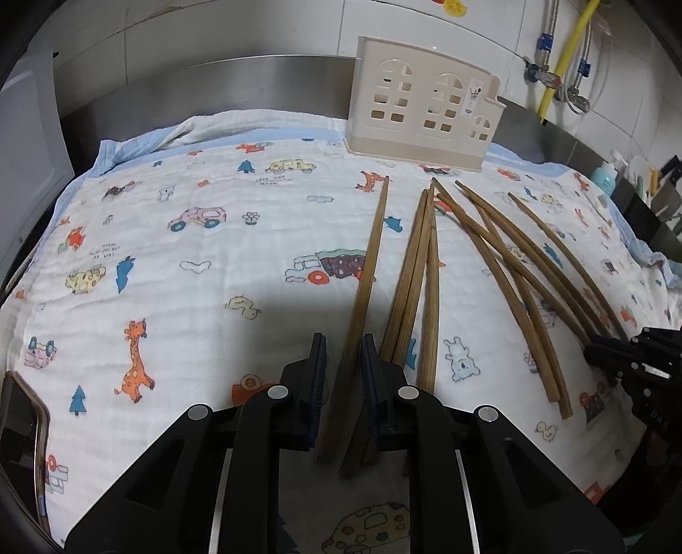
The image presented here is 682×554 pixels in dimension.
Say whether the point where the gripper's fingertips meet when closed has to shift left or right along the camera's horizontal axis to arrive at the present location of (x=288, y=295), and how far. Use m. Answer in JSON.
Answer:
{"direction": "left", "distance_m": 0.031}

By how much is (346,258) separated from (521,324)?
0.13m

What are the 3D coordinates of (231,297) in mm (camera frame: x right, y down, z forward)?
(-64, 12, 140)

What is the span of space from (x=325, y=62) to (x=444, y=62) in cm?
16.6

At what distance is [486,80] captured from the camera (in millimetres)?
205

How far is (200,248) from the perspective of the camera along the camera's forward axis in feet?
0.53

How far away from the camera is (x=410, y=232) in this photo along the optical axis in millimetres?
196

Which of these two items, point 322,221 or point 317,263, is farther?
point 322,221

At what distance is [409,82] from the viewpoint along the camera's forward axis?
0.21 meters

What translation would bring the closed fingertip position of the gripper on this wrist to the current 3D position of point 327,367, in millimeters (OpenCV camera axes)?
(-8, 10, -9)

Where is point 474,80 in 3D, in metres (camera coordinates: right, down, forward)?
(0.146, -0.219, 0.206)

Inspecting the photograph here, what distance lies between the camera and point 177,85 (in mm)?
234

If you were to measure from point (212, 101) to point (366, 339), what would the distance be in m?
0.37

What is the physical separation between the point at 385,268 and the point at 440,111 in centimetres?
21.2

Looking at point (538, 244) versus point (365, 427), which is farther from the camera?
point (538, 244)

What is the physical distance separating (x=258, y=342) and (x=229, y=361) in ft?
0.06

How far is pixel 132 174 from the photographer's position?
8.94 inches

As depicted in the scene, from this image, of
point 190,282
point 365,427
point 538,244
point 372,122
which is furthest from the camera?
point 372,122

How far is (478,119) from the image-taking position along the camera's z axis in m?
0.25

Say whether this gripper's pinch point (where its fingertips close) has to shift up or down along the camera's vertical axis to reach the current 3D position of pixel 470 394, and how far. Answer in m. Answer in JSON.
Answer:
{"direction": "down", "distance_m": 0.028}

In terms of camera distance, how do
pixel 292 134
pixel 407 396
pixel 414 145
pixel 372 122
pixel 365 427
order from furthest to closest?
pixel 292 134 → pixel 414 145 → pixel 372 122 → pixel 365 427 → pixel 407 396

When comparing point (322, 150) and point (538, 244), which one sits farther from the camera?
point (322, 150)

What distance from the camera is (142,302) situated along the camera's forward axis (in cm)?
12.7

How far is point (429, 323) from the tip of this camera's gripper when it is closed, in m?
0.05

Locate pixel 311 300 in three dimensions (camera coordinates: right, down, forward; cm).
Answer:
(-1.8, 1.4, 14.6)

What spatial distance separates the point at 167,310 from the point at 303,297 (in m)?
0.08

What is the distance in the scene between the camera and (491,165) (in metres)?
0.35
